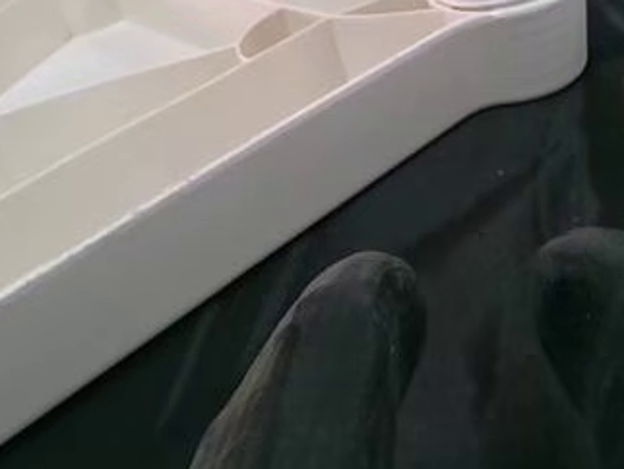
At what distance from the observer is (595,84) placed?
0.219m

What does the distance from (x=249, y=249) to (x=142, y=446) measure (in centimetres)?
5.3

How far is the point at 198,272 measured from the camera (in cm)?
18.7

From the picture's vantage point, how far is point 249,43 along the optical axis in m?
0.264

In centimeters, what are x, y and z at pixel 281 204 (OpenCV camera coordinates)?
(-0.7, -0.8, 19.3)

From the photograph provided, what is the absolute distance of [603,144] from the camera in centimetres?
19.5

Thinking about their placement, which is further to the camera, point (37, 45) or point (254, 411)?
point (37, 45)

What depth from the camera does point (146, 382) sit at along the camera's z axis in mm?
177

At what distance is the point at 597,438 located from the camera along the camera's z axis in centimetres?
8.0

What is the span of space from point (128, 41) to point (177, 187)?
21.5cm

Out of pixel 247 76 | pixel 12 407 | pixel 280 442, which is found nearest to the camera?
pixel 280 442

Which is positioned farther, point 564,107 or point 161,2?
point 161,2

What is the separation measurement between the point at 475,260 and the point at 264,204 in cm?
5.2

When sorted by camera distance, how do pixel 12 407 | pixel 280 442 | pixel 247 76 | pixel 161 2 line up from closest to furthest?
pixel 280 442, pixel 12 407, pixel 247 76, pixel 161 2

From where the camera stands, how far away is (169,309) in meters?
0.186

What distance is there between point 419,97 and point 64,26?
9.36 inches

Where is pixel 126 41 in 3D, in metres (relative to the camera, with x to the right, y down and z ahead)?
(-0.084, -0.089, 0.368)

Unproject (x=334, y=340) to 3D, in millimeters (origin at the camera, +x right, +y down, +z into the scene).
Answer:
(2, 10, 75)

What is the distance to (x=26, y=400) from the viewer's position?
17.4 centimetres

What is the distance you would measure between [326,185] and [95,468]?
8.3cm

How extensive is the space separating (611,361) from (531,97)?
16.0 centimetres

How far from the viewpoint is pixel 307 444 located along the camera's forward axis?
0.063 metres

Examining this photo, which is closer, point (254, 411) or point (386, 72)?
point (254, 411)
